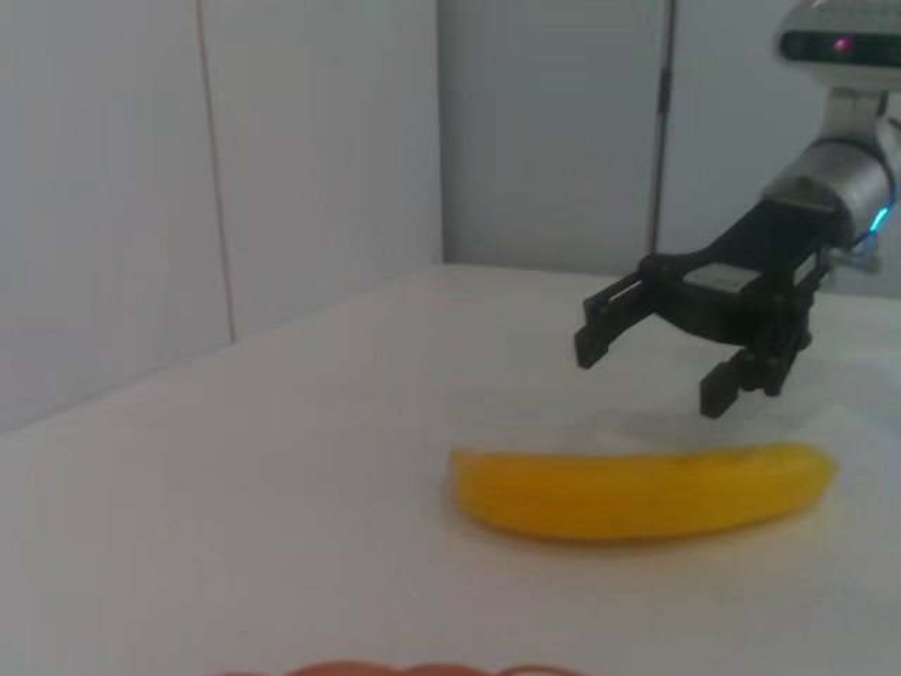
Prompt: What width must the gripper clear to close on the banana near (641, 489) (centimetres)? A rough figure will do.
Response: Something like 4 cm.

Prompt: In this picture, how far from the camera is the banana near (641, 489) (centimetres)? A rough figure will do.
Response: The banana near (641, 489) sits about 38 cm away.

